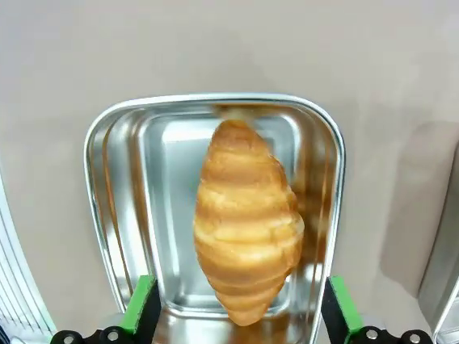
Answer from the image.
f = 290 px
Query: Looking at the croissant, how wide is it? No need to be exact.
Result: Approx. 6 cm
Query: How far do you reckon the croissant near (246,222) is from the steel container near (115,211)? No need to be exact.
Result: Approx. 8 cm
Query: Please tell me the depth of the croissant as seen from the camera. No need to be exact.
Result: Approx. 16 cm
